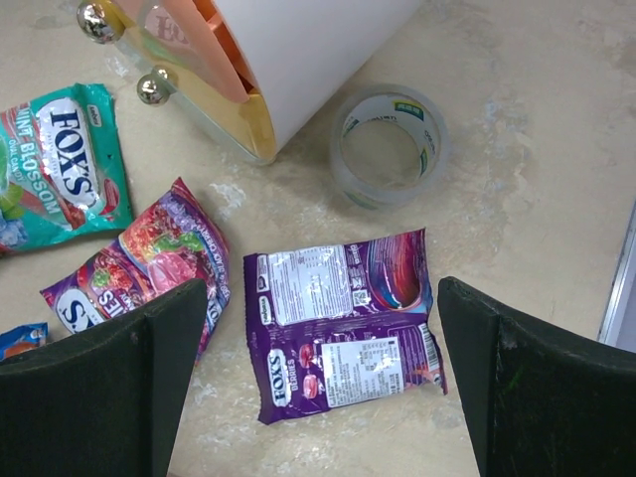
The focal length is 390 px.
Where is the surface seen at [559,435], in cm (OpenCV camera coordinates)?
(4.5, 3.6, 7.3)

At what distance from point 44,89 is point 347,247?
308 millimetres

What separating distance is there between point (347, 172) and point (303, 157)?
2.48 inches

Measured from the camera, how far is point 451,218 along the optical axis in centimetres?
34.9

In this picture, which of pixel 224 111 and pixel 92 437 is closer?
pixel 92 437

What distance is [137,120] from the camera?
348 mm

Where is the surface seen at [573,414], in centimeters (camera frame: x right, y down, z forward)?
(4.5, 3.1, 6.9)

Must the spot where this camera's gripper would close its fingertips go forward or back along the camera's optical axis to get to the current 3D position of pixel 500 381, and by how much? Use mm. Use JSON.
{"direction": "back", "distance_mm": 52}

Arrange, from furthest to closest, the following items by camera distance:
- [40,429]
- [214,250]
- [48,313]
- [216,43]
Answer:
[48,313], [214,250], [216,43], [40,429]

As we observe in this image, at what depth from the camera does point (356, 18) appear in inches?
7.74

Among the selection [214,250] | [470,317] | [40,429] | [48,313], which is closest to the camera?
[40,429]

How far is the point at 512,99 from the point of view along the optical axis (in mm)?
366

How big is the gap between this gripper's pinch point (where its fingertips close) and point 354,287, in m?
0.160

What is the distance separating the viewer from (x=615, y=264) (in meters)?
0.351

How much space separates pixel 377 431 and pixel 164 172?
288mm

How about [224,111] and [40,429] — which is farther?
[224,111]

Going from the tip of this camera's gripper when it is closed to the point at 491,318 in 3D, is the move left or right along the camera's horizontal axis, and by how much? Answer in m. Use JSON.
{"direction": "right", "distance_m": 0.045}

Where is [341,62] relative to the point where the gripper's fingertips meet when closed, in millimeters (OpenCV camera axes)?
(11, -117, 68)

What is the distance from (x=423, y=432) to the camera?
325mm

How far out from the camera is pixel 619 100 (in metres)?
0.371

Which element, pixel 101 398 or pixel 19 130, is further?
pixel 19 130

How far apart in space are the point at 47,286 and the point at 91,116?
0.150m

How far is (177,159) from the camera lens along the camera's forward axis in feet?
1.132

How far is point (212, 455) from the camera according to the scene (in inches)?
12.47

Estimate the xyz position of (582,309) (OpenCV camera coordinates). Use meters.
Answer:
(0.230, 0.059, 0.344)

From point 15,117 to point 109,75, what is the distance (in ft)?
0.280

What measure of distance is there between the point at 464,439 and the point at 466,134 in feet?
0.881
